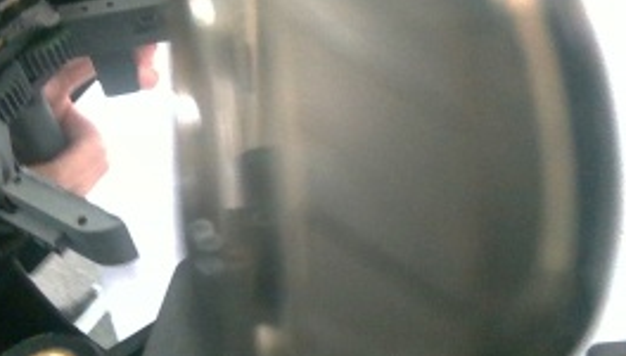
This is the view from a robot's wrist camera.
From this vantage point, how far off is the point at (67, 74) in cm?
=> 20.9
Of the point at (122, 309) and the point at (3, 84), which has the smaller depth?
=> point at (3, 84)
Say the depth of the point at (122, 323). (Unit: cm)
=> 29.3
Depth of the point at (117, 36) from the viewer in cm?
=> 20.4
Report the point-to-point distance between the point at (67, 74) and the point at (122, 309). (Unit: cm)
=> 15.2
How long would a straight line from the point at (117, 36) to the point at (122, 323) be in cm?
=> 17.2
